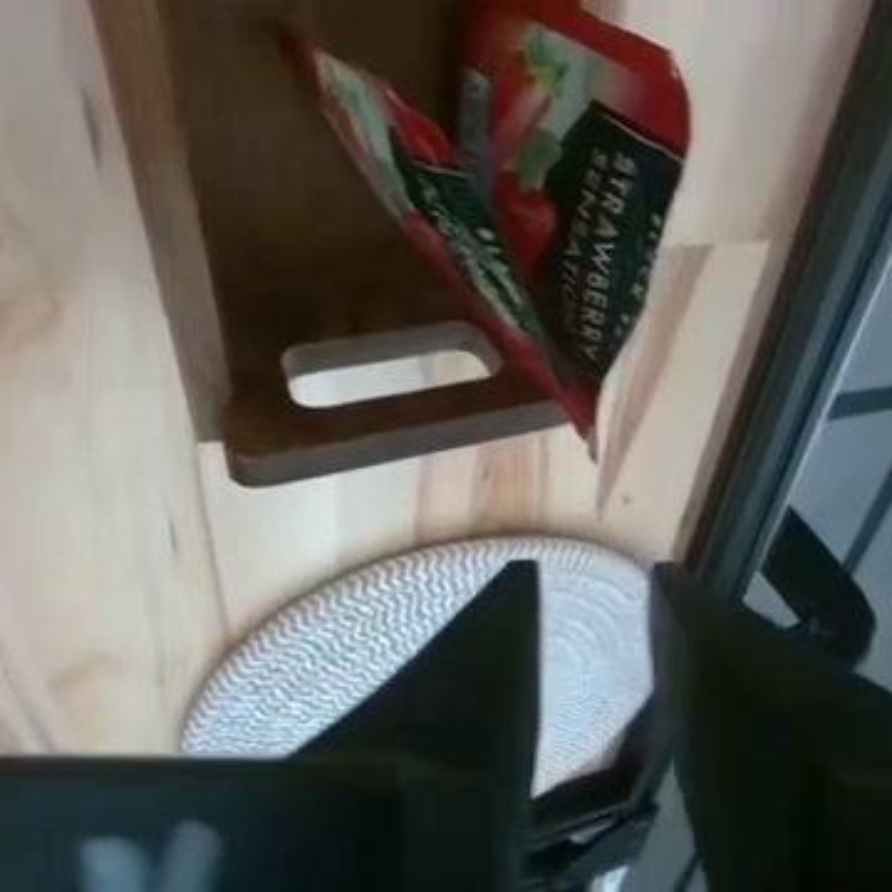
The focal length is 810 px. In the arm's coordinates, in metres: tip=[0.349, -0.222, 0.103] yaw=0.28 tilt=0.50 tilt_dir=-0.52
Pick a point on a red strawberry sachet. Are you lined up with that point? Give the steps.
Red strawberry sachet: at (529, 206)
Where the gripper would land: (394, 236)
Gap right in the picture ≈ 0.014 m
Gap up in the picture ≈ 0.026 m
Picture right, in the arm's axes = (cos(yaw), sin(yaw)) = (cos(0.28), sin(0.28)) = (0.961, 0.276)
Picture up, in the arm's axes = (-sin(yaw), cos(yaw)) = (-0.276, 0.961)
Move = gap right · picture right + gap up · picture up = 0.014 · (0.961, 0.276) + 0.026 · (-0.276, 0.961) = (0.006, 0.029) m
Goal = tip + move = (0.349, -0.222) + (0.006, 0.029) = (0.355, -0.193) m
Distance to move = √(0.006² + 0.029²) = 0.030 m
Lined up (within 0.02 m)? 0.030 ≥ 0.02, so no
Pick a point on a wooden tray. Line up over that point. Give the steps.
Wooden tray: at (293, 268)
Where the gripper would land: (394, 236)
Gap right in the picture ≈ -0.024 m
Gap up in the picture ≈ -0.004 m
Picture right, in the arm's axes = (cos(yaw), sin(yaw)) = (cos(0.28), sin(0.28)) = (0.961, 0.276)
Picture up, in the arm's axes = (-sin(yaw), cos(yaw)) = (-0.276, 0.961)
Move = gap right · picture right + gap up · picture up = -0.024 · (0.961, 0.276) + (-0.004) · (-0.276, 0.961) = (-0.022, -0.010) m
Goal = tip + move = (0.349, -0.222) + (-0.022, -0.010) = (0.327, -0.232) m
Distance to move = √((-0.022)² + (-0.010)²) = 0.024 m
Lined up already (within 0.02 m)? 0.024 ≥ 0.02, so no
